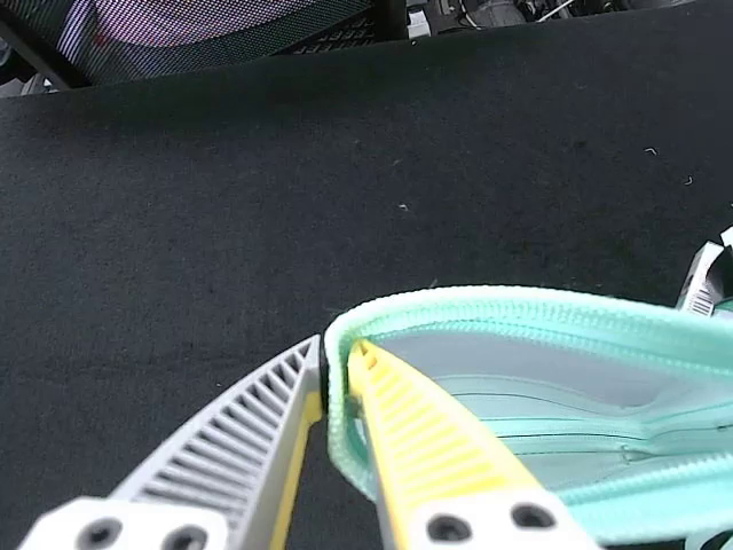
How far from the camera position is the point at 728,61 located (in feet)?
1.090

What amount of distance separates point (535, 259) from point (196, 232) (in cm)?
20.5

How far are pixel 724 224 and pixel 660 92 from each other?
9.4 cm

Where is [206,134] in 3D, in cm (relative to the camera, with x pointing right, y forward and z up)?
(-10.0, 35.4, 9.1)

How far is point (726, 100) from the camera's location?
0.322 metres

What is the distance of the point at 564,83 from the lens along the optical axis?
0.339 meters

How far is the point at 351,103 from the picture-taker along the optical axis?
350 millimetres

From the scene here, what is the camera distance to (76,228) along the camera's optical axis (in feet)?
1.108

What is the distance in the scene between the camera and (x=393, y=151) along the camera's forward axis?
1.095ft

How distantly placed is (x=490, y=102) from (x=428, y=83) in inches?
1.70

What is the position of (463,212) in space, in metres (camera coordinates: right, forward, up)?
(0.066, 0.313, 0.034)

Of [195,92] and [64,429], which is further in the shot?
[195,92]

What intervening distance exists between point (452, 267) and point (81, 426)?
22.6cm

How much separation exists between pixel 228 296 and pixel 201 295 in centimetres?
1.7

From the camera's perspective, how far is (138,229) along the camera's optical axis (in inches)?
13.08

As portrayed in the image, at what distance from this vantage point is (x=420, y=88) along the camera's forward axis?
349 mm

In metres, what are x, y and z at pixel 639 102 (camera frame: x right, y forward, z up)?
(0.179, 0.328, 0.104)

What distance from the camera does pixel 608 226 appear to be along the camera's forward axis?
0.985 feet

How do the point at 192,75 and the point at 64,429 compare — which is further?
the point at 192,75
